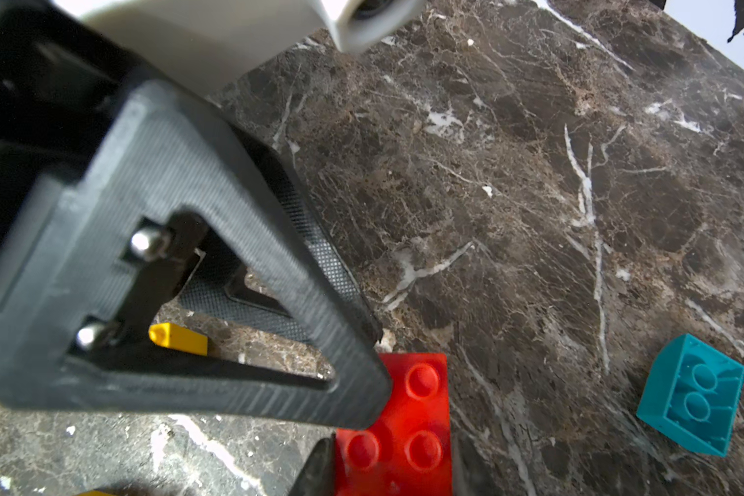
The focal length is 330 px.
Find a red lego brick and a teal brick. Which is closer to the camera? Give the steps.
Red lego brick: at (396, 473), depth: about 8.4 cm
Teal brick: at (689, 396), depth: about 17.4 cm
Comparison: 8.4 < 17.4
Closer to the camera: red lego brick
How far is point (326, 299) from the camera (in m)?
0.076
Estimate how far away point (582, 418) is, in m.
0.187
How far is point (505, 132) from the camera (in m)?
0.249
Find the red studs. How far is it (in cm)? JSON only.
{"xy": [363, 450], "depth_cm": 8.6}
